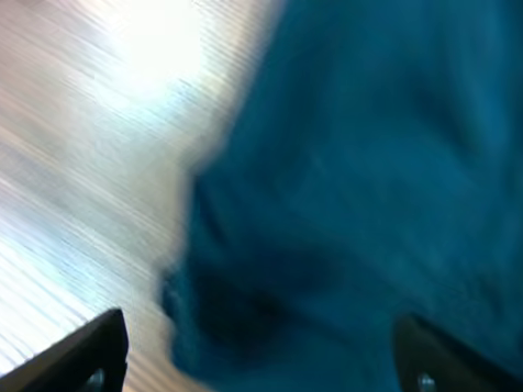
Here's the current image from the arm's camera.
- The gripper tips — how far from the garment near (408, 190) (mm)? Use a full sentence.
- The distance separating the garment near (408, 190) from the fingertips is 107 millimetres.
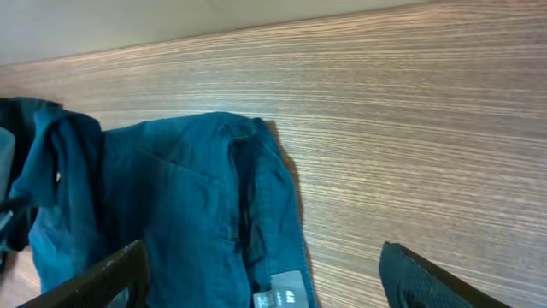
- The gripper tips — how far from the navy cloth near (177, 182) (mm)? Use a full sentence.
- The distance separating the navy cloth near (177, 182) from the fingertips is 243 millimetres.
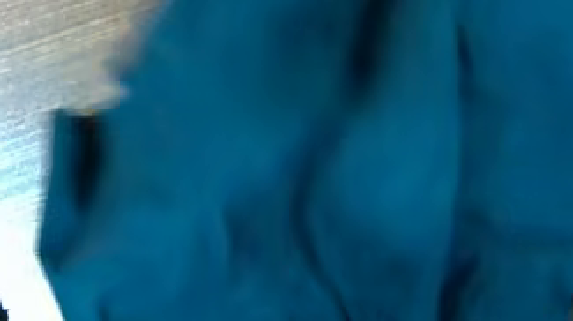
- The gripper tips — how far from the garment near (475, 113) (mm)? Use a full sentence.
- The distance separating the garment near (475, 113) from the fingertips is 197 millimetres.
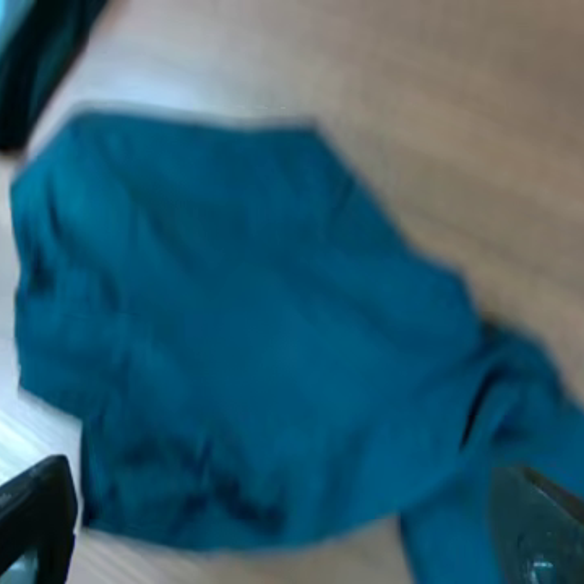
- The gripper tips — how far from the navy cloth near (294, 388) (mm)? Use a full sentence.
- The distance separating the navy cloth near (294, 388) from the fingertips is 253 millimetres.
